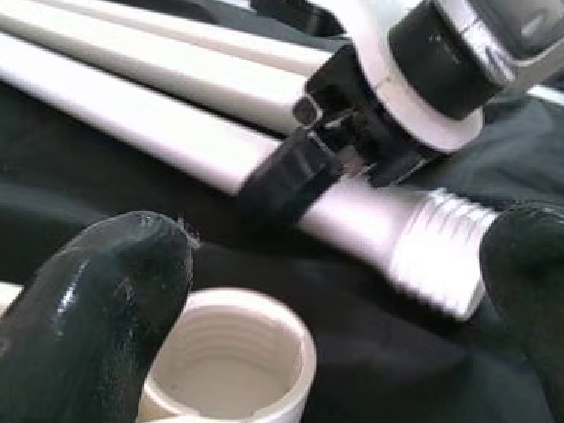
**Question:** I'd like the distance from the camera to the spot at pixel (451, 69). (Unit: cm)
**Answer:** 21.3 cm

**Question:** I'd like the distance from the camera to the spot at pixel (491, 54). (Unit: cm)
**Answer:** 20.5 cm

**Question:** I'd like the distance from the camera to the spot at pixel (216, 150). (Unit: cm)
**Answer:** 27.9 cm

**Question:** I'd like the distance from the camera to the spot at pixel (413, 82). (Unit: cm)
**Answer:** 21.9 cm

**Question:** I'd like the distance from the camera to the spot at pixel (292, 2). (Unit: cm)
**Answer:** 22.8 cm

**Question:** I'd like the distance from the camera to the spot at pixel (500, 283). (Unit: cm)
**Answer:** 9.4 cm

**Question:** Tell me the distance between the camera and the spot at pixel (374, 54). (Unit: cm)
**Answer:** 22.0 cm

**Question:** Roughly how far is the spot at pixel (451, 69) from the spot at pixel (491, 54) in the actual scene (cm)?
**Answer:** 1.5 cm

